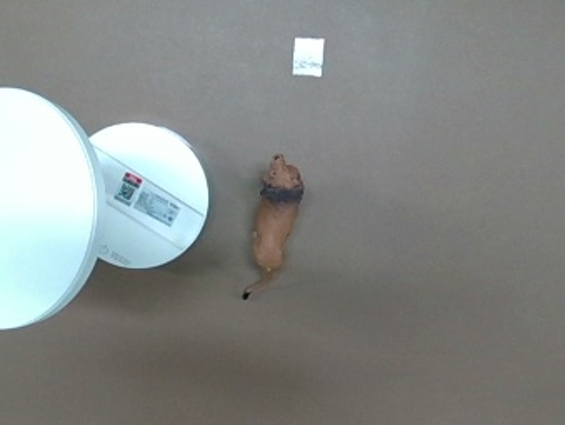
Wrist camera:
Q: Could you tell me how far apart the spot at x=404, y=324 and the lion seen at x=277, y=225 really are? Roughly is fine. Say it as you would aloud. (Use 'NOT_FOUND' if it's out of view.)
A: Fifteen centimetres
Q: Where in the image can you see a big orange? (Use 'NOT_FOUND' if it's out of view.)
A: NOT_FOUND
